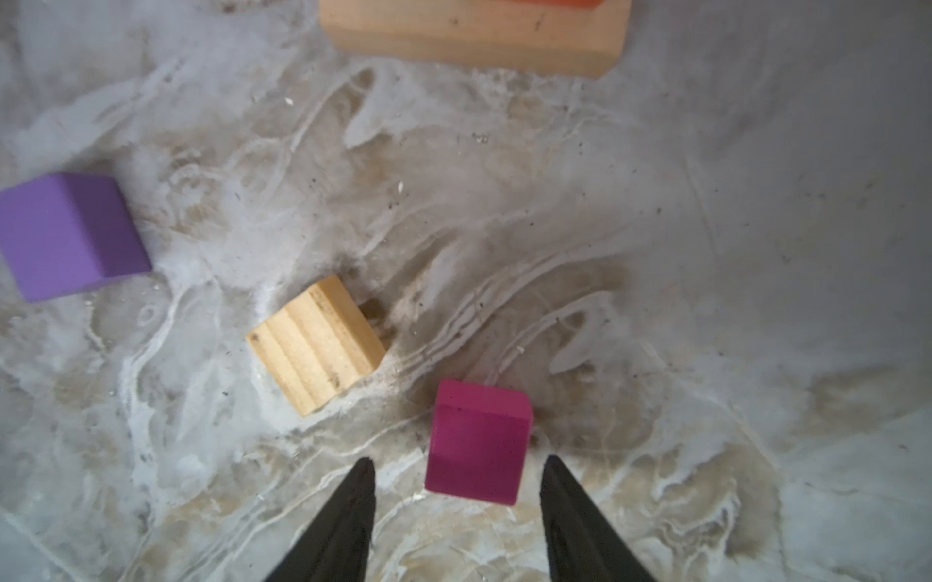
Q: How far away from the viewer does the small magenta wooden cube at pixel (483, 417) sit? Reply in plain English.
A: The small magenta wooden cube at pixel (483, 417) sits about 0.098 metres away.
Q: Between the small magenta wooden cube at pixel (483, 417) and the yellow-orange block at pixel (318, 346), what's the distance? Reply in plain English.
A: Somewhere around 0.053 metres.
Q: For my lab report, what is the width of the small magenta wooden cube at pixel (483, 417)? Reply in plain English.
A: Approximately 0.029 metres.
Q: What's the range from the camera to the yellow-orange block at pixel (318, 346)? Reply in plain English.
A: 0.097 metres or so.
